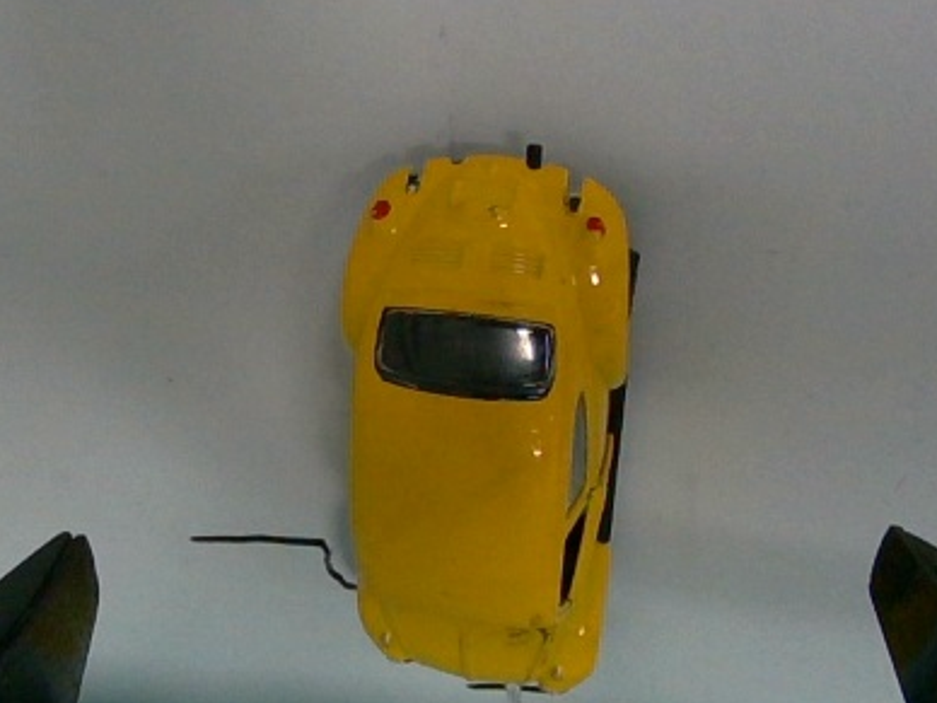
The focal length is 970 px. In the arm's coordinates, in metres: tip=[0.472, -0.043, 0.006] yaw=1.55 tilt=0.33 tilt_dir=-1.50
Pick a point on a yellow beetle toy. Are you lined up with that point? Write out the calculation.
Yellow beetle toy: at (484, 419)
Where the gripper would land: (538, 343)
Offset right in the image ~ -0.006 m
Offset up in the image ~ -0.011 m
Image right, in the arm's axes = (cos(yaw), sin(yaw)) = (cos(1.55), sin(1.55)) = (0.021, 1.000)
Image up, in the arm's axes = (-sin(yaw), cos(yaw)) = (-1.000, 0.021)
Move = offset right * image right + offset up * image up = -0.006 * (0.021, 1.000) + (-0.011) * (-1.000, 0.021) = (0.011, -0.006) m
New position = tip + move = (0.472, -0.043) + (0.011, -0.006) = (0.483, -0.049) m
Distance to move = sqrt(0.011**2 + (-0.006)**2) = 0.013 m
Lined up (within 0.02 m)? 0.013 < 0.02, so yes
